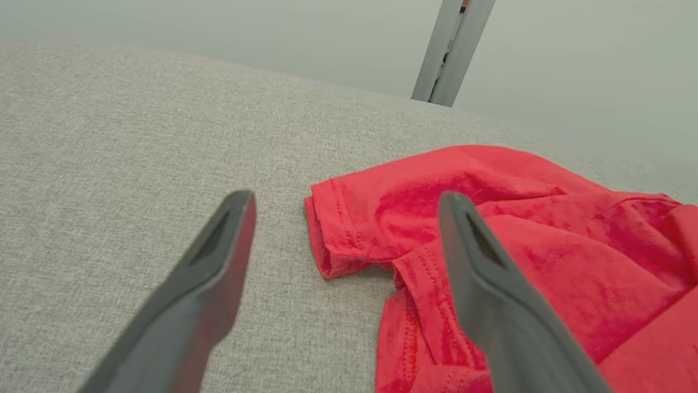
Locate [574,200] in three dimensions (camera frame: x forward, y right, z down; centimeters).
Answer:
(27.8, 13.7, 0.2)

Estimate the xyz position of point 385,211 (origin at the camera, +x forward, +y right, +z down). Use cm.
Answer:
(24.9, 2.1, 0.8)

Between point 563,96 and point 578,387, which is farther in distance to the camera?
point 563,96

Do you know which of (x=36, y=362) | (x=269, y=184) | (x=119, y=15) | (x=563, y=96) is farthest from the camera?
(x=563, y=96)

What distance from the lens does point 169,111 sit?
0.33m

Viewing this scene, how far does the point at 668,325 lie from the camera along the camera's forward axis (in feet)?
0.68

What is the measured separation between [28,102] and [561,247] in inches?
13.94

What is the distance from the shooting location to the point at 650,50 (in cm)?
73.6

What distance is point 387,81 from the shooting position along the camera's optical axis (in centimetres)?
75.0

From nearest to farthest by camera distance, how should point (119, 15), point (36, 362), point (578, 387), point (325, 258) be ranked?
point (578, 387) < point (36, 362) < point (325, 258) < point (119, 15)

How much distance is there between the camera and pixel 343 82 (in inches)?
29.48

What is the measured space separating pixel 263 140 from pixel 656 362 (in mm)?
255

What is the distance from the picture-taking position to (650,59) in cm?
74.5

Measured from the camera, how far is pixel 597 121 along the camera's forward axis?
0.81 metres

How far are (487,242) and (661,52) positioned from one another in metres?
0.85

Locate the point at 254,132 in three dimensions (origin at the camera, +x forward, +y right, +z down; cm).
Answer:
(33.0, -6.9, -4.8)

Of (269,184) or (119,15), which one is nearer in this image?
(269,184)

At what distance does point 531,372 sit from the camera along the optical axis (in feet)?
0.22

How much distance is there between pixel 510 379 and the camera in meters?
0.07

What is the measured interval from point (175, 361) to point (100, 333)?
146 millimetres

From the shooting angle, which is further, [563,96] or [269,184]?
[563,96]

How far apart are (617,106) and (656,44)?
0.11 metres

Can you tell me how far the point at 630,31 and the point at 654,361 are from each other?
69.8 centimetres
